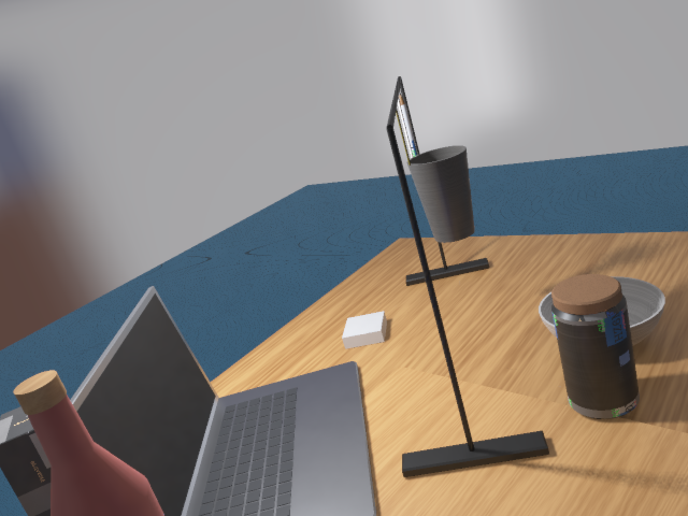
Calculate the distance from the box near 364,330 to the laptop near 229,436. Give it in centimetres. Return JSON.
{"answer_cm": 28}
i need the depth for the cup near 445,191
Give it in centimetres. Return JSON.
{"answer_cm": 74}
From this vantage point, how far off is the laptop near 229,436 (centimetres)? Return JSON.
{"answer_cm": 83}
